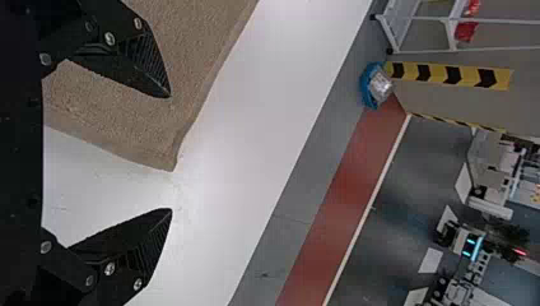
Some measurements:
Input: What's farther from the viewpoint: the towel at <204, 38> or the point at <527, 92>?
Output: The point at <527, 92> is the farther one.
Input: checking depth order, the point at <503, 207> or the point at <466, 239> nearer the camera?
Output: The point at <466, 239>, by the look of it.
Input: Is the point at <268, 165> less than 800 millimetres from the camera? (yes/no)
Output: Yes
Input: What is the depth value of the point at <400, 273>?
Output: The point at <400, 273> sits about 4429 millimetres away.
